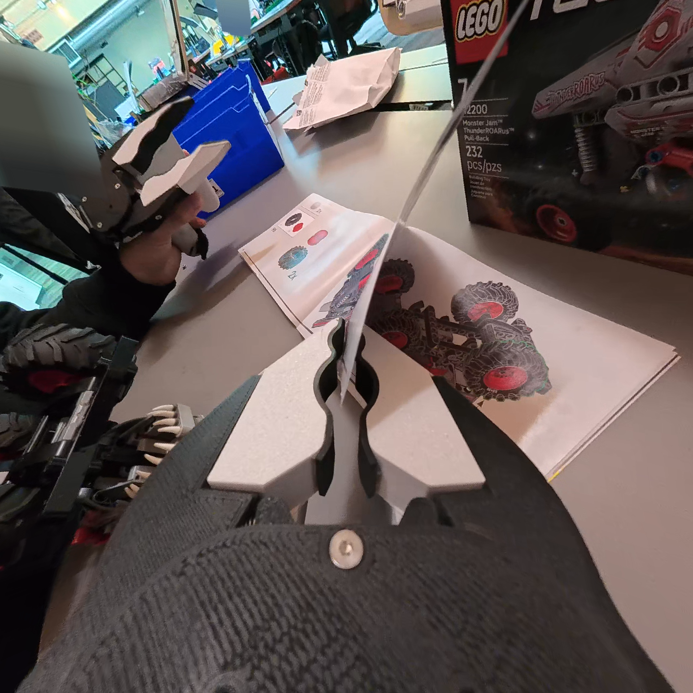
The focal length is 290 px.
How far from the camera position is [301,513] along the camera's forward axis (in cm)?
16.5

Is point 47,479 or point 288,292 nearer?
point 47,479

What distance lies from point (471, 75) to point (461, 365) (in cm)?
15.6

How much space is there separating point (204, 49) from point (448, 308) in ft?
20.289

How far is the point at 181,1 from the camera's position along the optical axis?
3.913 meters

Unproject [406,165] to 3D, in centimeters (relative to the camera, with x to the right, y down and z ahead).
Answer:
(6.7, -20.1, 32.4)

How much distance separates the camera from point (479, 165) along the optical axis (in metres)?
0.189

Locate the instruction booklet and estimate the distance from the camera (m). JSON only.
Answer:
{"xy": [562, 352], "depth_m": 0.154}

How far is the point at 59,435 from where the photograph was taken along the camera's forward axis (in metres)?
0.139

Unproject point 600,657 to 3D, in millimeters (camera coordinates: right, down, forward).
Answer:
(34, 42, 39)

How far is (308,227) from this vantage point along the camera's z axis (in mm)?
347

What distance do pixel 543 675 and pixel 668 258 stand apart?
7.75 inches

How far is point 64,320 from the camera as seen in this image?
1.102 feet

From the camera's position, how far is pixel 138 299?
1.167 feet

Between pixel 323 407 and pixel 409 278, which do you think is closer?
pixel 323 407

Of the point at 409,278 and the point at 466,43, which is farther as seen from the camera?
the point at 409,278

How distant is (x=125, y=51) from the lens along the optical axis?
4.257 m

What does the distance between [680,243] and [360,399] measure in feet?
0.590
